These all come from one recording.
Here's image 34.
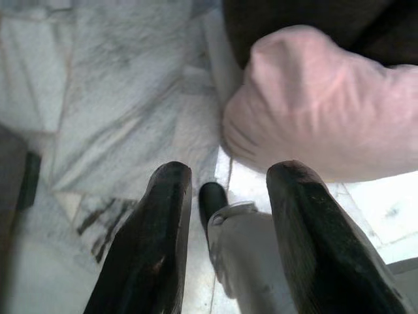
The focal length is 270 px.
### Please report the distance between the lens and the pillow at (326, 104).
Around 34.6 centimetres.

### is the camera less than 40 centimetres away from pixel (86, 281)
No.

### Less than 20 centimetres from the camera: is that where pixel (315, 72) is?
No.

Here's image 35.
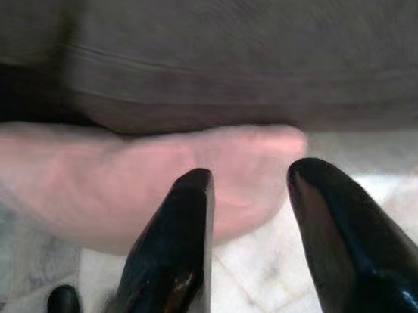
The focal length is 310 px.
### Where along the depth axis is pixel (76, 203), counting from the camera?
Around 36.1 centimetres.

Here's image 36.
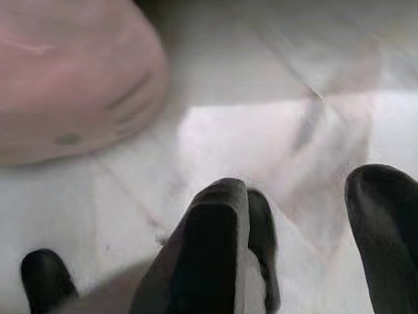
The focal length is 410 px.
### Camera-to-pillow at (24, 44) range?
Around 38.2 centimetres.

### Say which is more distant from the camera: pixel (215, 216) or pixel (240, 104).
Pixel (240, 104).

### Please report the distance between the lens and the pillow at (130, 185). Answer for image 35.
Around 35.4 centimetres.

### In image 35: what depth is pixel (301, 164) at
Around 9.2 centimetres.

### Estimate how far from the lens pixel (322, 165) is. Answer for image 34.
Around 44.5 centimetres.

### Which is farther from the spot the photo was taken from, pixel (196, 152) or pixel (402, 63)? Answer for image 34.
Pixel (196, 152).

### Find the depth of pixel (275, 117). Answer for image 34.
Around 38.3 centimetres.

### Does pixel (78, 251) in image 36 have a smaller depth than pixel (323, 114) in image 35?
No.

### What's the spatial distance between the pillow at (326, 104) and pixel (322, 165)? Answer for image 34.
Around 13.4 centimetres.

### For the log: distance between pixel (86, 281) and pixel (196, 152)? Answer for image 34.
Around 38.8 centimetres.

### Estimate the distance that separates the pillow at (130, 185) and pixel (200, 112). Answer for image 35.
Around 12.0 centimetres.

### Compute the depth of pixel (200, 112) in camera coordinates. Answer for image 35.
Around 31.7 centimetres.

